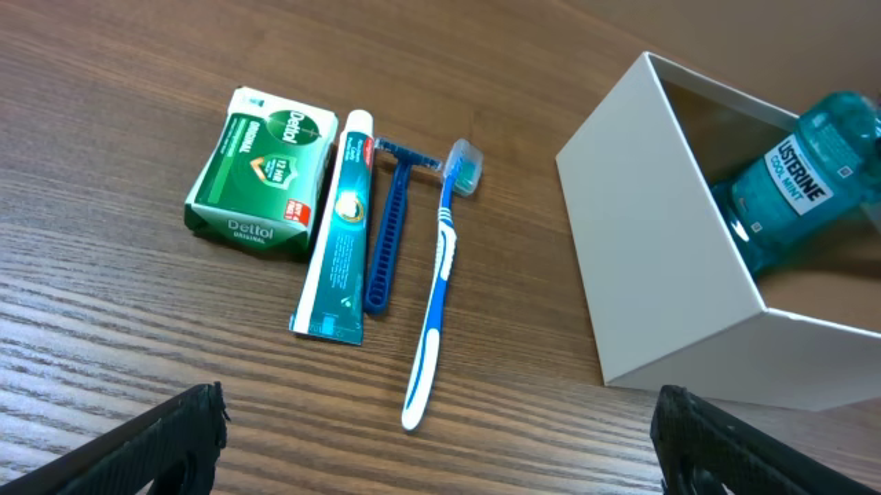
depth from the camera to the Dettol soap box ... 0.205 m.
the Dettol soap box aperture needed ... 0.052 m.
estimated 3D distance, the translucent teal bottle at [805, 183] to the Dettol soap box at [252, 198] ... 0.350 m.
